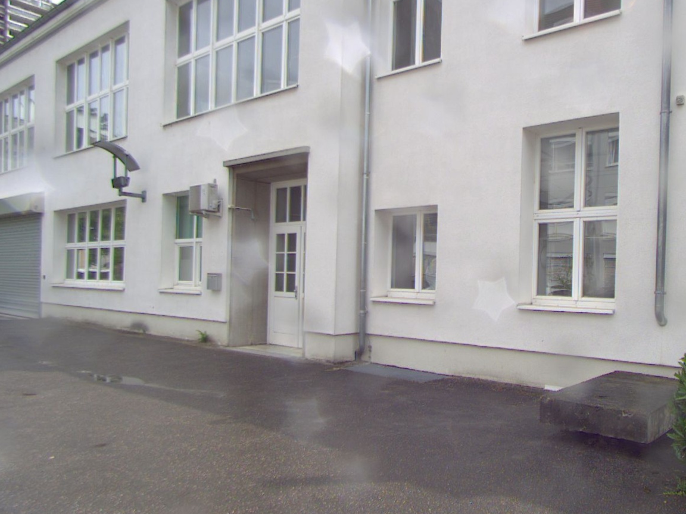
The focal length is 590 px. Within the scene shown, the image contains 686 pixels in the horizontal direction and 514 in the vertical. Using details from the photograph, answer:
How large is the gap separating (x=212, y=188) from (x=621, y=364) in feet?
27.2

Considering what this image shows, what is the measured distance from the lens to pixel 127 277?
15.0 meters

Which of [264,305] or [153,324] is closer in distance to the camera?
[264,305]

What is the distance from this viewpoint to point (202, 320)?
41.5ft

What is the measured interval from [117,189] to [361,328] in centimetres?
741

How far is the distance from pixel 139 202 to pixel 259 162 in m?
4.58

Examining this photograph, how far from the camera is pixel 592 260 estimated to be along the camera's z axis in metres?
9.68

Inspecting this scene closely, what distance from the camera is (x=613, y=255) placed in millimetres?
6899

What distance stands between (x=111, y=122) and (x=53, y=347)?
741 centimetres

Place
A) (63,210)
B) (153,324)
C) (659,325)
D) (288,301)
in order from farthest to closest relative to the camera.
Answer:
1. (63,210)
2. (153,324)
3. (288,301)
4. (659,325)

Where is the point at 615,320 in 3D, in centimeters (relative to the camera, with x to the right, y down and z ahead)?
(335, 75, 683)

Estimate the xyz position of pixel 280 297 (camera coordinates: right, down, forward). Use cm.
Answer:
(-124, 80, 1214)

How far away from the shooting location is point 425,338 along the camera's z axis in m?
9.05

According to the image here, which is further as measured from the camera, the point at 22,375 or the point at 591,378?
the point at 22,375

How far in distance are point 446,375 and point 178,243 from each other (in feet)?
26.1

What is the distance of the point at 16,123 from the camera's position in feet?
72.1

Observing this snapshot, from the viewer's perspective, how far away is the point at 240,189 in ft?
39.7

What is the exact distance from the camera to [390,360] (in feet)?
31.4

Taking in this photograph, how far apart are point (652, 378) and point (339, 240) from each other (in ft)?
17.6

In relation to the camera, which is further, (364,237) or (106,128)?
(106,128)

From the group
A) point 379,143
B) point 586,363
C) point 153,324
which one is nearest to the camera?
point 586,363

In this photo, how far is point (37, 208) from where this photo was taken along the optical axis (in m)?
19.4

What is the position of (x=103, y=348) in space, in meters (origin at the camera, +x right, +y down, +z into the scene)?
(-4.30, 1.60, 11.30)
